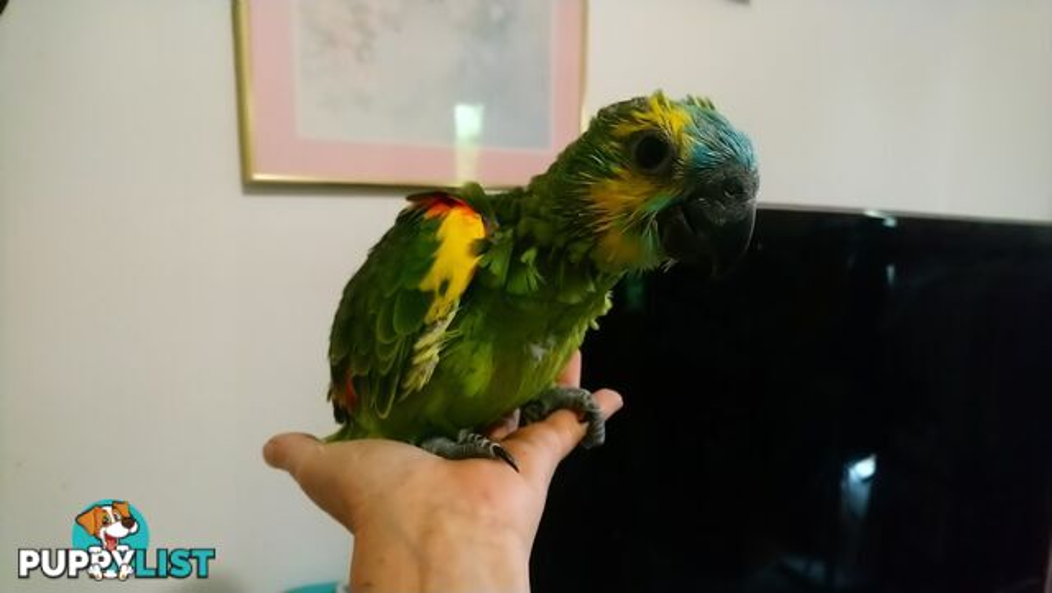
Set the gripper width for the green parrot at [530, 276]: how wide is it in cm?
About 11 centimetres
How far from the camera would you say the green parrot at [530, 276] is in cm?
About 32 centimetres
